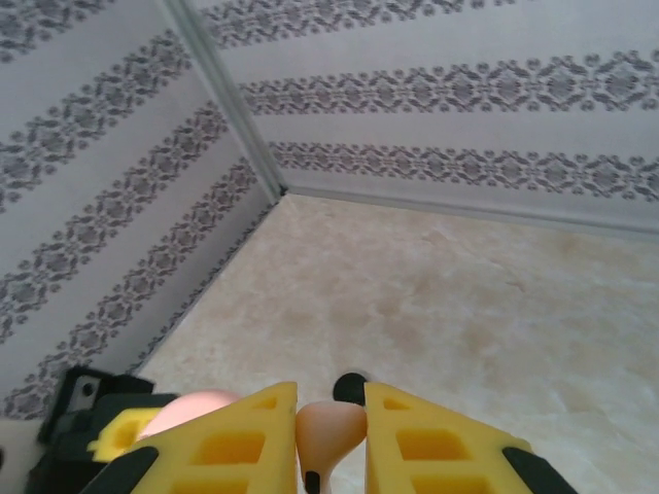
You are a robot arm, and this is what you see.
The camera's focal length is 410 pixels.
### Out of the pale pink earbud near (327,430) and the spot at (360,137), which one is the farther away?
the spot at (360,137)

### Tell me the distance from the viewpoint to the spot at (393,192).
approximately 774 mm

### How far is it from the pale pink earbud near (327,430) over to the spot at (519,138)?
approximately 576 mm

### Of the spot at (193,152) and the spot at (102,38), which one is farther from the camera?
the spot at (193,152)

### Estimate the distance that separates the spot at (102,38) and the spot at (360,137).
approximately 431 mm

